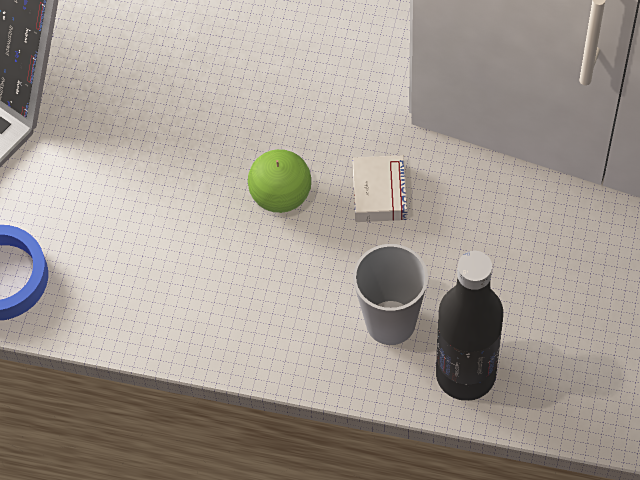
Q: How far apart are the box located at (379, 188) and the cup located at (390, 288) in real space, point to point? (Unit: feet) Number only.
A: 0.4
Q: If I'm looking through this camera, how far away is the box located at (379, 188)? (Unit: feet) Number only.
A: 6.1
Q: Find the depth of the bottle located at (469, 331). (Unit: feet) Number only.
A: 5.3
Q: The cup located at (390, 288) is how far from the camera? (Unit: feet) Number only.
A: 5.9
